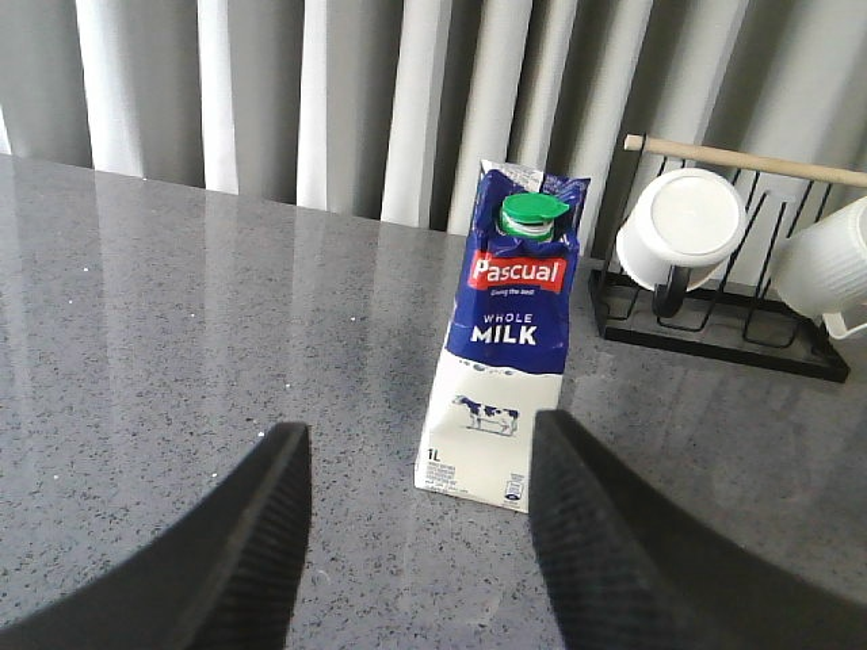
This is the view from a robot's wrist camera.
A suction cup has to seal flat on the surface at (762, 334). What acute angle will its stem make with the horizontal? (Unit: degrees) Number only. 89
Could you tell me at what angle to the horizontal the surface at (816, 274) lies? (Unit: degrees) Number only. 73
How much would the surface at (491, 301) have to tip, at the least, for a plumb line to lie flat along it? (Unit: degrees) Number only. 7
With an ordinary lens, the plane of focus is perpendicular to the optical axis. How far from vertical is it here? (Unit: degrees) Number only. 31
